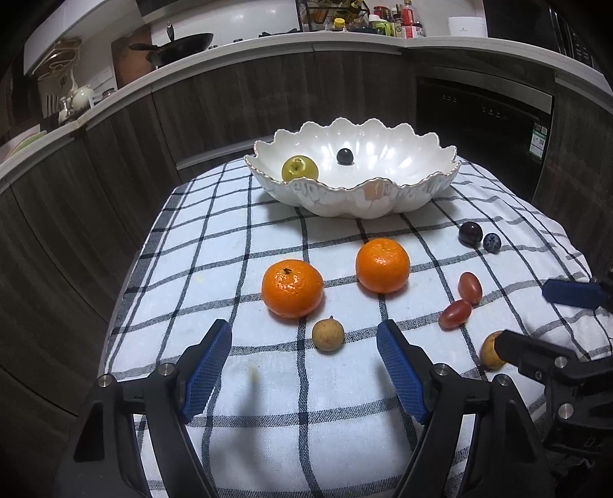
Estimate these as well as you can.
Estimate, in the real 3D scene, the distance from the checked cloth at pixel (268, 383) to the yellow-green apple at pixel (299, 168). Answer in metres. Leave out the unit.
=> 0.242
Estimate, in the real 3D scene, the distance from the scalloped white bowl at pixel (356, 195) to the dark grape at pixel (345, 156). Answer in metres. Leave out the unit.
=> 0.193
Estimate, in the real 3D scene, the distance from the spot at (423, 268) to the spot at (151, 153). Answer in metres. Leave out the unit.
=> 0.961
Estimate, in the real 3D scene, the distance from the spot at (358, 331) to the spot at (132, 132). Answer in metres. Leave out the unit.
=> 0.986
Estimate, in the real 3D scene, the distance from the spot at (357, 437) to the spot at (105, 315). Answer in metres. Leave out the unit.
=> 0.976
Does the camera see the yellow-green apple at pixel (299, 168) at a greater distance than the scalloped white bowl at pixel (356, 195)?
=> Yes.
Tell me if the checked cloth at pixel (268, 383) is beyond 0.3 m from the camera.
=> No.
